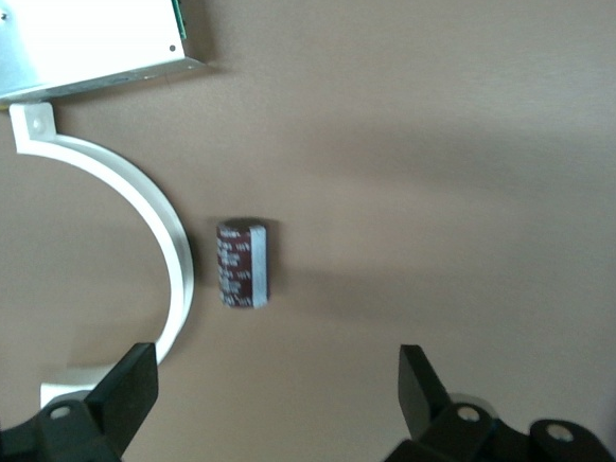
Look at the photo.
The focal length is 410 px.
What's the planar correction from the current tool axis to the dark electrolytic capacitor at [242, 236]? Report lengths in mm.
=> You'd move 23 millimeters left and 44 millimeters up.
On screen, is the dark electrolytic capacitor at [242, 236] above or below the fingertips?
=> The dark electrolytic capacitor at [242, 236] appears above the fingertips in the image.
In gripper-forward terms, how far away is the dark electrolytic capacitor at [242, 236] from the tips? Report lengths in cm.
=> Still 6.2 centimeters.
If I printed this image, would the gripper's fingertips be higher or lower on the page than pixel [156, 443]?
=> In the image, the gripper's fingertips appear higher than pixel [156, 443].
